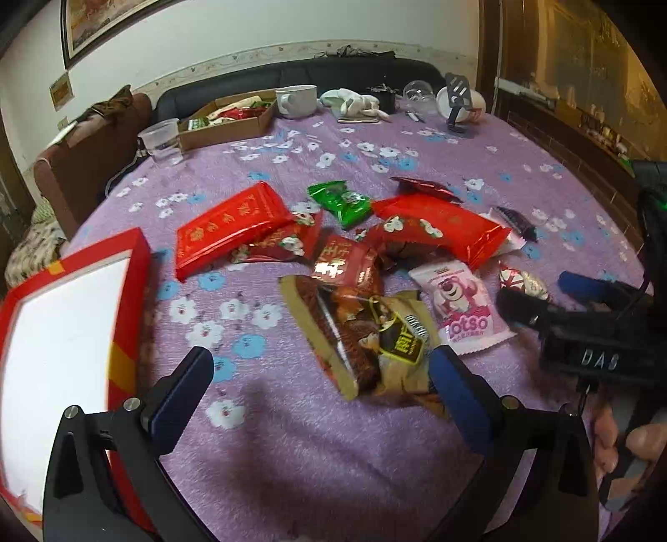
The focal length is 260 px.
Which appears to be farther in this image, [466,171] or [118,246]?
[466,171]

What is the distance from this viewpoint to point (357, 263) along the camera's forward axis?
0.164 m

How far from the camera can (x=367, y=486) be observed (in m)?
0.091

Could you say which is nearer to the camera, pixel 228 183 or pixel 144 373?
pixel 144 373

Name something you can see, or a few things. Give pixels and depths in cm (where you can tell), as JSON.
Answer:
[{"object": "white mug", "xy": [297, 99], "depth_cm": 41.8}, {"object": "green packet", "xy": [341, 200], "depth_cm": 22.0}, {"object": "cardboard box", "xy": [226, 121]}, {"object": "flat red packet", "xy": [228, 228], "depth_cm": 18.9}, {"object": "pink Lotso packet", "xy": [458, 309], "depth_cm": 13.5}, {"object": "dark sofa", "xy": [353, 73], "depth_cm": 111.4}]

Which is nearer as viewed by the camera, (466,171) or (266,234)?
(266,234)

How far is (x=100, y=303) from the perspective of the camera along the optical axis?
16.3 centimetres

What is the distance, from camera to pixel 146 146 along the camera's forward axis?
323 millimetres

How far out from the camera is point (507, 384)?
0.115 m

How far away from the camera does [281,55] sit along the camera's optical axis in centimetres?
115.5

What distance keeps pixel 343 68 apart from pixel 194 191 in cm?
136.5

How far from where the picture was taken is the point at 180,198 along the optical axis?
0.273 metres

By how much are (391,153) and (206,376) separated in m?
0.327

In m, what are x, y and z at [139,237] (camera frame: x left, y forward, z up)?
(0.159, 0.184, 0.031)

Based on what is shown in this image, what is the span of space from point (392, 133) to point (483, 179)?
17.6 centimetres

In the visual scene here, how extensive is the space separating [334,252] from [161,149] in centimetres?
37.6

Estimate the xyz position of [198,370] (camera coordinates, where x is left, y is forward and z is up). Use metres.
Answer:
(0.050, 0.092, -0.040)

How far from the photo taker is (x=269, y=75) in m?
1.101
